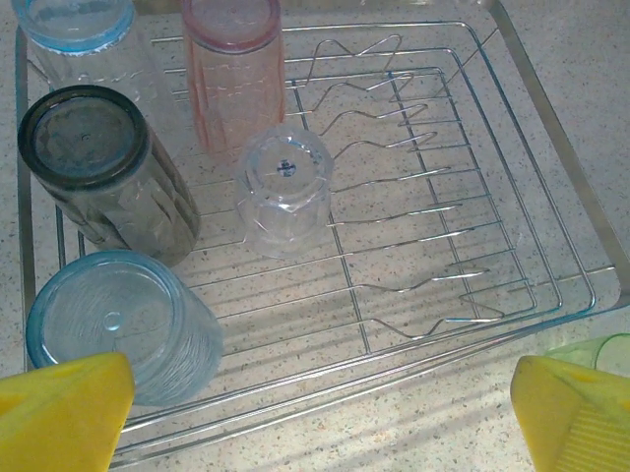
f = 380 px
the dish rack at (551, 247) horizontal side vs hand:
right
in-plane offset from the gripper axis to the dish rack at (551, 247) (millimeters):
249 right; 125 down
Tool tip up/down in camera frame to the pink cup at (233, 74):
up
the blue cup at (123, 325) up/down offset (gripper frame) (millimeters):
39 down
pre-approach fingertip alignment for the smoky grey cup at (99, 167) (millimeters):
111 left; 17 up
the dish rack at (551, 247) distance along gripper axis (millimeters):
297
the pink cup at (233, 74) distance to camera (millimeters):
244
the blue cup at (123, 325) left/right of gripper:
left
